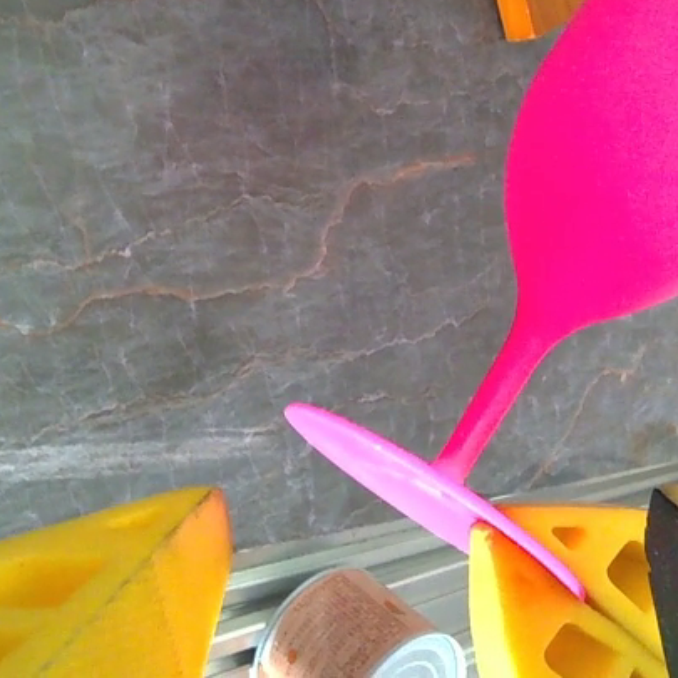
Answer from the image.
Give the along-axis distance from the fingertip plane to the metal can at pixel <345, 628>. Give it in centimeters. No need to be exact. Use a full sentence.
Along the tool axis, the metal can at pixel <345, 628> sits beyond the tool tip by 12 centimeters.

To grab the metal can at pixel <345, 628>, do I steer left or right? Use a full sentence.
To center on the metal can at pixel <345, 628>, the arm must translate left.

